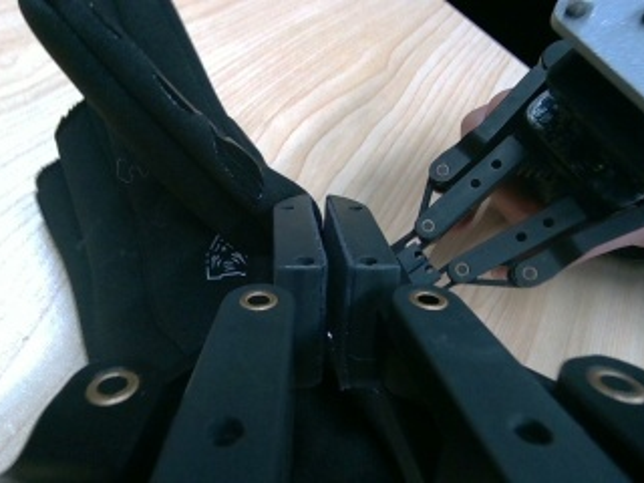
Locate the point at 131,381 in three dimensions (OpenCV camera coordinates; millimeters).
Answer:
(-27, 20, 59)

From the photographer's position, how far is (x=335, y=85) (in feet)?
0.883

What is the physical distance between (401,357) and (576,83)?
4.77 inches

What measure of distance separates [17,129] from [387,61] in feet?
0.765

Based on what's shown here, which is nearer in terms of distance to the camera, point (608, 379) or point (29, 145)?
point (608, 379)

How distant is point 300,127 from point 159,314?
137 millimetres

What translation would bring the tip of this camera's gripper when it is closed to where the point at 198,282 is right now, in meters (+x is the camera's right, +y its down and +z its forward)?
(-0.043, 0.012, 0.033)

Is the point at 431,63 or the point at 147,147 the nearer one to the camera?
the point at 147,147

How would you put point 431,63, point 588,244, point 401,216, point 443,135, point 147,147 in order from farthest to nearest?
point 431,63, point 443,135, point 401,216, point 588,244, point 147,147

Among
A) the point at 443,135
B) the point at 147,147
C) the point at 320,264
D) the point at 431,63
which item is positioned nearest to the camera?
the point at 320,264

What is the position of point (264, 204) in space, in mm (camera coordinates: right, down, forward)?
(-18, -12, 138)

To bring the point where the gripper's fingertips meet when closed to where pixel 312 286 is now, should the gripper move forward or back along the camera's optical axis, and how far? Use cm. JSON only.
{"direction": "back", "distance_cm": 2.6}

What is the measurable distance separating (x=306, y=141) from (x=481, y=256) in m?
0.113

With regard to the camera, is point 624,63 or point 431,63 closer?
point 624,63

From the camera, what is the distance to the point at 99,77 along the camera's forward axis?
9.9 centimetres

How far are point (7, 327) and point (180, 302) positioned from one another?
57 mm

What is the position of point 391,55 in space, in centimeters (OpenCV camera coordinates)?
(4.8, -13.2, 31.3)

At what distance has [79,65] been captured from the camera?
0.096 metres

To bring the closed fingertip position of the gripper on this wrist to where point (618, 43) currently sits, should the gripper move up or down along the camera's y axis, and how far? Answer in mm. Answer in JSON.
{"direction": "up", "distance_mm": 53}

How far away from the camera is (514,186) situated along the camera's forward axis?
182 mm

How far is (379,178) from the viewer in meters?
0.245

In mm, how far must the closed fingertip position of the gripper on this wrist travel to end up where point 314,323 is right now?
29

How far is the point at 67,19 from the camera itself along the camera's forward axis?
91 millimetres

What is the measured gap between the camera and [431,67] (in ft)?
1.077

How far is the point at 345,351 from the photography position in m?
0.089

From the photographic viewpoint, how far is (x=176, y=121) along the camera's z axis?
110 millimetres

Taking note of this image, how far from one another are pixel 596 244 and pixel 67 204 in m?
0.188
